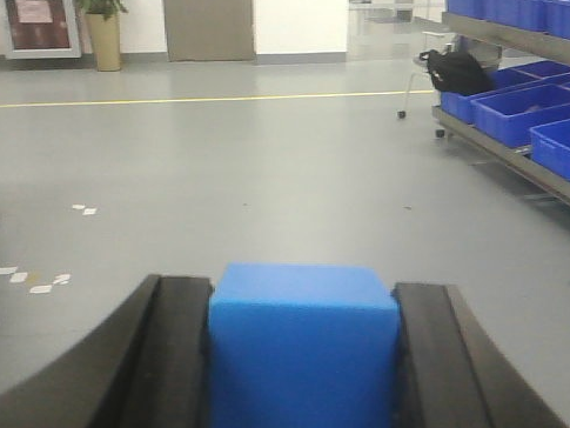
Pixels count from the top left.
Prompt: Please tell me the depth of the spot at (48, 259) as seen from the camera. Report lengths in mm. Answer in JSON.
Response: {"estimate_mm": 2126}

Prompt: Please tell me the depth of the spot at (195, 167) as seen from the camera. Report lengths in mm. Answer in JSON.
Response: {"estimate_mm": 2997}

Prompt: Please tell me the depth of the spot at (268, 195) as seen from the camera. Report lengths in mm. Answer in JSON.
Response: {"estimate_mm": 2667}

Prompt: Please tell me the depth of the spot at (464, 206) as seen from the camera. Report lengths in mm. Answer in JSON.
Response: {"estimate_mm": 2558}

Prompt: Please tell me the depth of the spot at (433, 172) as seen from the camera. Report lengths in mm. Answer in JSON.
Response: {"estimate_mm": 2940}

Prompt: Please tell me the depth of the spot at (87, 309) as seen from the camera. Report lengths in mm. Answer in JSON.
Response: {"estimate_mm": 1836}

